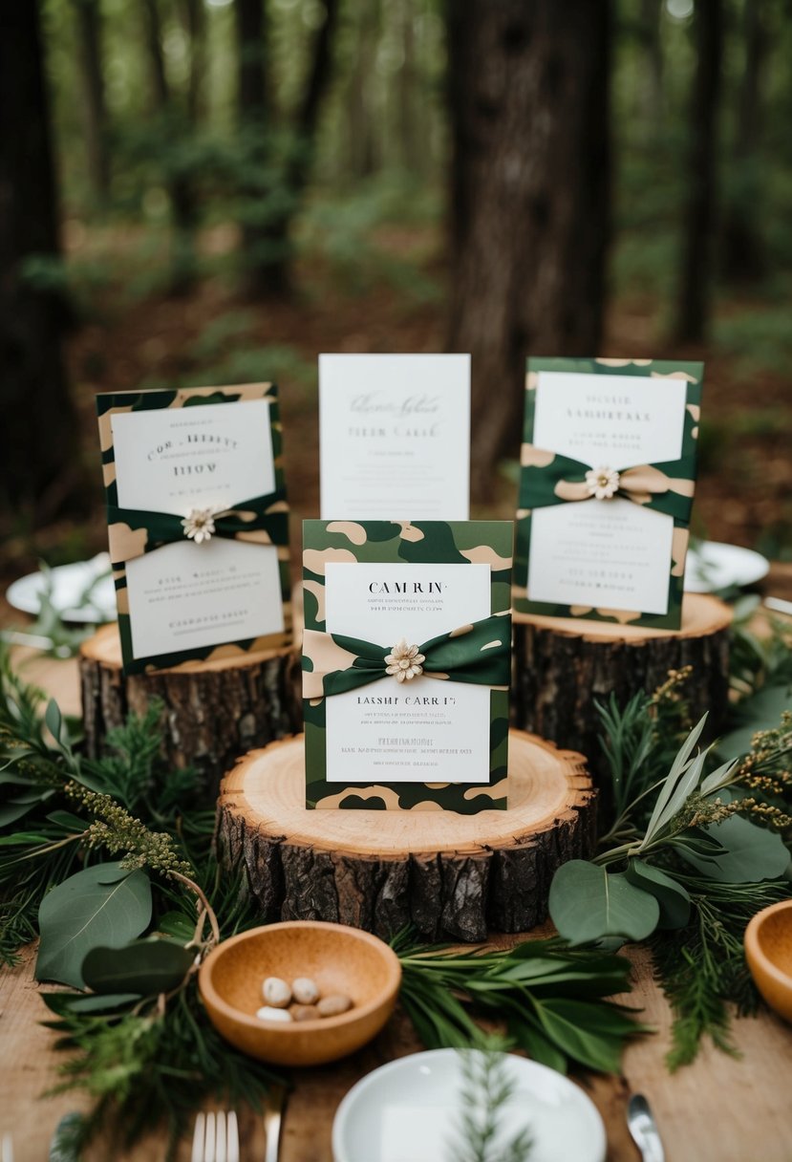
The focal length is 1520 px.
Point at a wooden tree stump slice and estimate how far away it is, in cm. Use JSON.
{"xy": [405, 846], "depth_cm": 89.4}
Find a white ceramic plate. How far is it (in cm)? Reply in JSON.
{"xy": [722, 568], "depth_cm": 139.4}
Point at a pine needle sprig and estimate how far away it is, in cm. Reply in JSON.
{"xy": [711, 963], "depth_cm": 87.8}
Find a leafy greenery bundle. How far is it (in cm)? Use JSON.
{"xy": [522, 1000], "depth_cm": 86.1}
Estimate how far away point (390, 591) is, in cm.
91.9
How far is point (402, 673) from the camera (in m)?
0.911
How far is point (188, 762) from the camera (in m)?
1.080
